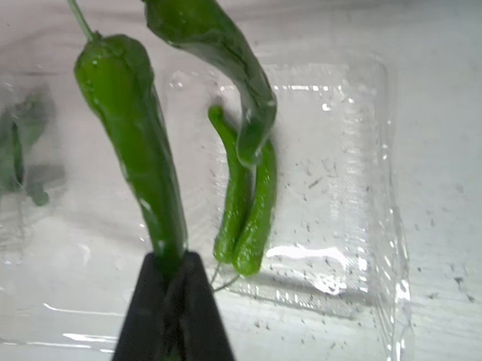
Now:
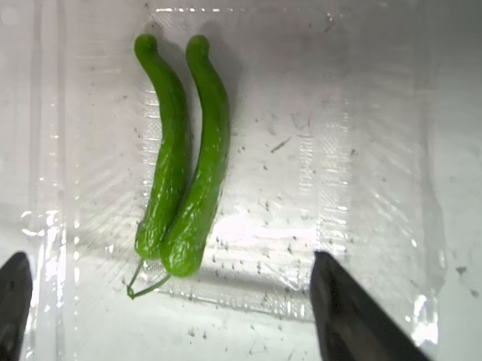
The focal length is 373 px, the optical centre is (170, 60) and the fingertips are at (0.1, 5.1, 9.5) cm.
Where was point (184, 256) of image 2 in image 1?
[247, 259]
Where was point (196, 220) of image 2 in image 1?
[254, 233]
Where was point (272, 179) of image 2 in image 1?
[310, 207]
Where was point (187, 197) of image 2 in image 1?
[248, 218]
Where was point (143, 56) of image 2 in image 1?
[214, 119]
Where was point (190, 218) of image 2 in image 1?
[250, 232]
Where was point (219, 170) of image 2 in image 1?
[270, 199]
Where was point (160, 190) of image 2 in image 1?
[229, 212]
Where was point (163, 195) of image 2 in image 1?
[231, 216]
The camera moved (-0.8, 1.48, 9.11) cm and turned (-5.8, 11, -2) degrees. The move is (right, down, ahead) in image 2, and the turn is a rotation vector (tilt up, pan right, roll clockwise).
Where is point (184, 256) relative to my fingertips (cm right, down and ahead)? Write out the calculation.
Same point in image 1: (247, 259)
Lens distortion: small, but non-square pixels can throw off triangulation
Depth ≈ 16.6 cm
Right of the camera ≈ 0.6 cm
Down from the camera ≈ 8.2 cm
Offset = (right, down, depth) − fingertips = (0.6, 8.2, 16.6) − (0.1, 5.1, 9.5) = (0.5, 3.1, 7.1) cm
Between the fingers? no
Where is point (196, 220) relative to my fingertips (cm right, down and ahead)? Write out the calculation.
Same point in image 1: (254, 233)
Lens distortion: small, but non-square pixels can throw off triangulation
Depth ≈ 16.6 cm
Right of the camera ≈ 1.2 cm
Down from the camera ≈ 6.7 cm
Offset = (right, down, depth) − fingertips = (1.2, 6.7, 16.6) − (0.1, 5.1, 9.5) = (1.1, 1.6, 7.1) cm
Between the fingers? no
